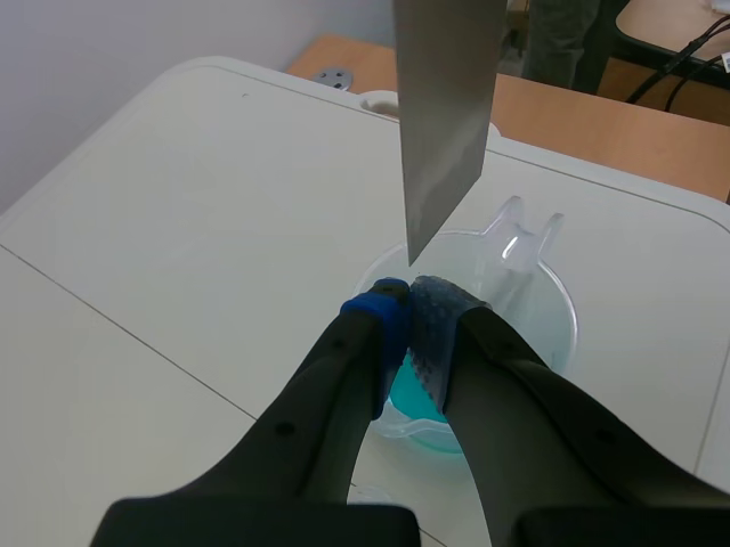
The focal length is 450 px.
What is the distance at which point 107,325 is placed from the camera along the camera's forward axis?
0.33 m

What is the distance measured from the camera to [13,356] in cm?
32.7

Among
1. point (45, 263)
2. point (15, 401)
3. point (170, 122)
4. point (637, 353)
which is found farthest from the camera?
point (170, 122)

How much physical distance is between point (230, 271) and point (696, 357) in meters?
0.31

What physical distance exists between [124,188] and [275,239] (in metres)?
0.17

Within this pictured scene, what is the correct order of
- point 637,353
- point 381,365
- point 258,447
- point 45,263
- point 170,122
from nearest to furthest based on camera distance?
1. point 258,447
2. point 381,365
3. point 637,353
4. point 45,263
5. point 170,122

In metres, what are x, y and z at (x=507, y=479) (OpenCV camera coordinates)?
(0.026, 0.037, 0.084)

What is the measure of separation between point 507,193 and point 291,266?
173 millimetres

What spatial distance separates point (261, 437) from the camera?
2.74 inches

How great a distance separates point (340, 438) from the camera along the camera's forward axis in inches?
3.17

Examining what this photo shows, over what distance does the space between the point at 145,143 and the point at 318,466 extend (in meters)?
0.45

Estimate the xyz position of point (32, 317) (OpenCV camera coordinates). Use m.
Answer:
(-0.260, 0.027, 0.343)

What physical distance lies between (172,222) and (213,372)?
14.6 centimetres

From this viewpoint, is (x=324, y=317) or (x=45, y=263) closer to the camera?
(x=324, y=317)

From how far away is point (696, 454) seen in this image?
0.772ft

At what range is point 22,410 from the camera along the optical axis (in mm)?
304

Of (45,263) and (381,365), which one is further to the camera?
(45,263)

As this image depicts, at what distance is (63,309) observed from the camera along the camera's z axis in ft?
1.13

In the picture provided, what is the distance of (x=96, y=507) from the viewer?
264 millimetres

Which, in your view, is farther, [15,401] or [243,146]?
[243,146]

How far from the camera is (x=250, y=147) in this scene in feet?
1.34

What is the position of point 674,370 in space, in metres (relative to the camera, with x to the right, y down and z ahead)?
(0.178, 0.052, 0.258)

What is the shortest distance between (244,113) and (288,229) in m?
0.16
